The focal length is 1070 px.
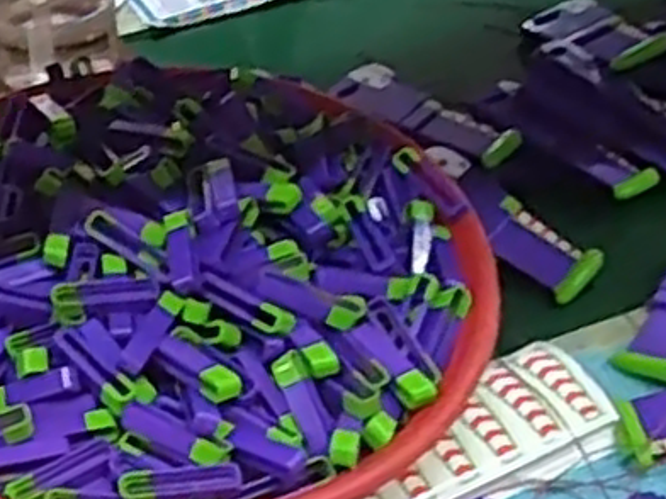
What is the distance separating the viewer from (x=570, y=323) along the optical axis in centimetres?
63.3

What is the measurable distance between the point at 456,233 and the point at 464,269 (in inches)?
0.98

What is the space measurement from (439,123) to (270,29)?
0.489 meters

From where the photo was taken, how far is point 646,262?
25.82 inches

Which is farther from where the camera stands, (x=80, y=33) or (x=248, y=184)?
(x=80, y=33)

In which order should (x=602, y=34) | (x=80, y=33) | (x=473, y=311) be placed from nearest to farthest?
(x=473, y=311)
(x=80, y=33)
(x=602, y=34)

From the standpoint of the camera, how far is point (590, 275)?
648 millimetres

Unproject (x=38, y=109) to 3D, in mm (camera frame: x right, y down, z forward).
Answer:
(-158, -76, 559)

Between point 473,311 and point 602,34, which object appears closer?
point 473,311

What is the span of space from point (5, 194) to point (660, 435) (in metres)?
0.336

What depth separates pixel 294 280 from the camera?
47.0 centimetres

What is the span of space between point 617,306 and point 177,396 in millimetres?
290

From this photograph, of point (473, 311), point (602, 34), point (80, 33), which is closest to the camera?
point (473, 311)

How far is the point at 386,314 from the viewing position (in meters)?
0.485

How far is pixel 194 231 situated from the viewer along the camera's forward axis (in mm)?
488

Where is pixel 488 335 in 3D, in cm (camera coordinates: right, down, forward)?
(6.4, 3.7, 48.2)

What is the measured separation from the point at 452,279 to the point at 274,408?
0.118m

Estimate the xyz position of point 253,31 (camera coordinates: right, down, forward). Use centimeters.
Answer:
(-8.7, -23.4, 116.0)

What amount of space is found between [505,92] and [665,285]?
177mm

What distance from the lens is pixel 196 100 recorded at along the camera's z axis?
55.3 cm

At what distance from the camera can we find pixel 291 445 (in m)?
0.431

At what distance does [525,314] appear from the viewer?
2.086 ft
